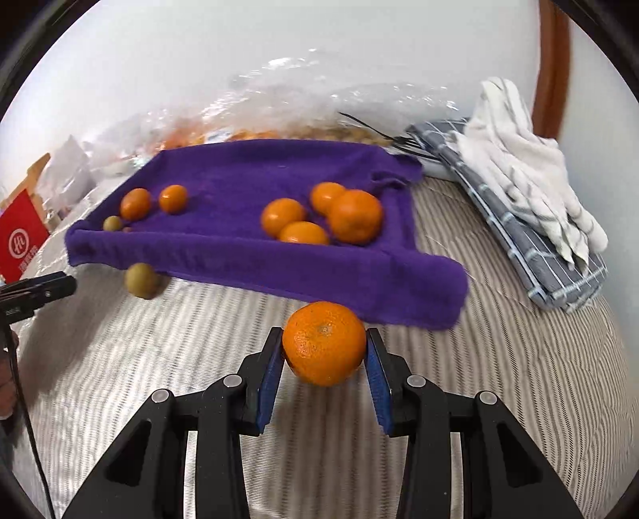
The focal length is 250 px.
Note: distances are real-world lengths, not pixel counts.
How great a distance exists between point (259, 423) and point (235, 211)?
0.204m

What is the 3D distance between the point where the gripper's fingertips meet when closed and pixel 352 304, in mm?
32

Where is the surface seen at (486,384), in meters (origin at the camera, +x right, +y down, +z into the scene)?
(0.101, 0.071, 0.117)

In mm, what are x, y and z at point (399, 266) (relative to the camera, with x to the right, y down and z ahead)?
(43, -3, 137)

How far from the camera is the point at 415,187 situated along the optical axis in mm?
282

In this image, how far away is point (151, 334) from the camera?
0.137 meters

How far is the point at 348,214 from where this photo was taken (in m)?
0.169

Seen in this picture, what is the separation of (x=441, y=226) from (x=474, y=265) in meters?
0.056

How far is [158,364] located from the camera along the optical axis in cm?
12.3

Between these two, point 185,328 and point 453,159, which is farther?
point 453,159

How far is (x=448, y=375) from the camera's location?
12.4 centimetres

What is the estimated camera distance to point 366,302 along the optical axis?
14.8 centimetres

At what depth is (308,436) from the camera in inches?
4.08

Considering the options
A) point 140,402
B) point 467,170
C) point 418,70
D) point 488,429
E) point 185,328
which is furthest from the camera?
point 418,70

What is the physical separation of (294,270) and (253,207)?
11.3 cm

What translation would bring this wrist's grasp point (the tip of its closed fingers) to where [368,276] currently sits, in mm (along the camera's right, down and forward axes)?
(24, -33, 11)

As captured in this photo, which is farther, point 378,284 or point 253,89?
point 253,89

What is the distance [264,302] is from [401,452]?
125mm

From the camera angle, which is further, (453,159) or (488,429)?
(453,159)

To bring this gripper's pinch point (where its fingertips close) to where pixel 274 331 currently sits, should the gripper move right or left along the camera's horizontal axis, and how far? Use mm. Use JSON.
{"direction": "left", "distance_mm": 24}

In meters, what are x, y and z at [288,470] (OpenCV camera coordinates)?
(-0.018, 0.096, 0.090)

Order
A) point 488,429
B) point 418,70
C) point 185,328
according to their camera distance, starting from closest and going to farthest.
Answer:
1. point 488,429
2. point 185,328
3. point 418,70

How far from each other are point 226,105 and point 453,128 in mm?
374

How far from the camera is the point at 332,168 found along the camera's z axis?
0.272m

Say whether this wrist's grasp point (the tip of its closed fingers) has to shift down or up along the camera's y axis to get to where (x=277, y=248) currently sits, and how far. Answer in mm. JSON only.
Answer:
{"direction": "up", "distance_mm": 50}

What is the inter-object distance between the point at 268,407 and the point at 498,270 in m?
0.216

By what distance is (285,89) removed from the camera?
1.075 feet
